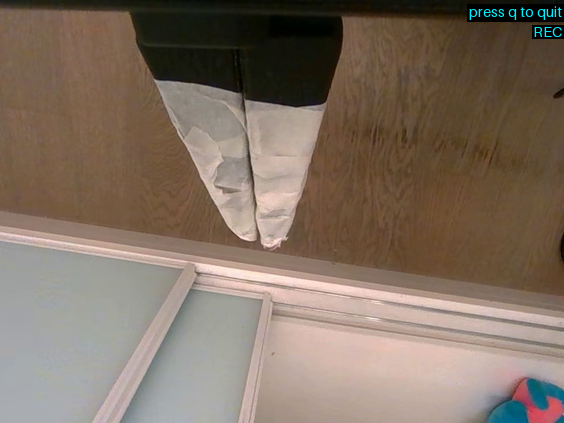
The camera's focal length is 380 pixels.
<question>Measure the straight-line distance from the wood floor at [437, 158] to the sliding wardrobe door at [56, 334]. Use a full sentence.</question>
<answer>In the real scene, the wood floor at [437, 158] and the sliding wardrobe door at [56, 334] are separated by 656 mm, point to point.</answer>
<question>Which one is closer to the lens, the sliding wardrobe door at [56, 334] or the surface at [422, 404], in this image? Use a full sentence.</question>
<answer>Between the surface at [422, 404] and the sliding wardrobe door at [56, 334], the nearer to the camera turns out to be the sliding wardrobe door at [56, 334].</answer>
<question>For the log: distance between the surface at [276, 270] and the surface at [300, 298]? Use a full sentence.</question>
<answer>The distance from the surface at [276, 270] to the surface at [300, 298] is 70 mm.</answer>
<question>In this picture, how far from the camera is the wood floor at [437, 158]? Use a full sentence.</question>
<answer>The range from the camera to the wood floor at [437, 158] is 661 mm.</answer>
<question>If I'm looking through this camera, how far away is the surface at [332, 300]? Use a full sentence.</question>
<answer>From the look of it, the surface at [332, 300] is 709 mm from the camera.</answer>
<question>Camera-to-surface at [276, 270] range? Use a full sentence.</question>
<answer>The surface at [276, 270] appears at a camera distance of 711 mm.</answer>
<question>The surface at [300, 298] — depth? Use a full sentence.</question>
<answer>From the look of it, the surface at [300, 298] is 714 mm from the camera.</answer>
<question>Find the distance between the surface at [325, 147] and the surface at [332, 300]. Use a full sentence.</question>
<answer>The surface at [325, 147] and the surface at [332, 300] sit about 284 mm from each other.</answer>
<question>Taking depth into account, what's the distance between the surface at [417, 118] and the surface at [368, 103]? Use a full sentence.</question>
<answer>Between the surface at [417, 118] and the surface at [368, 103], the distance is 89 mm.</answer>
